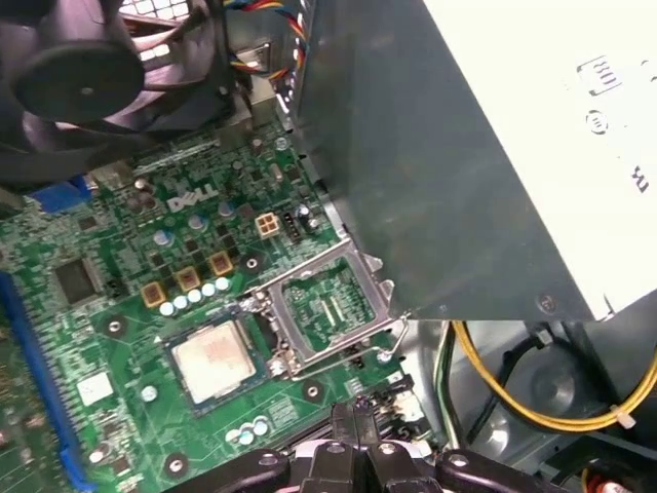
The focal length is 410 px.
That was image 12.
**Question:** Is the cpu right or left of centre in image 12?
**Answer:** left

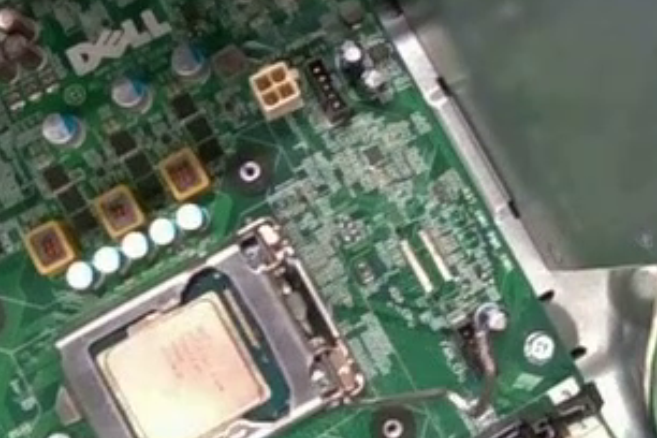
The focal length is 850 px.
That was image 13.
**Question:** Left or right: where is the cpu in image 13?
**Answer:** left

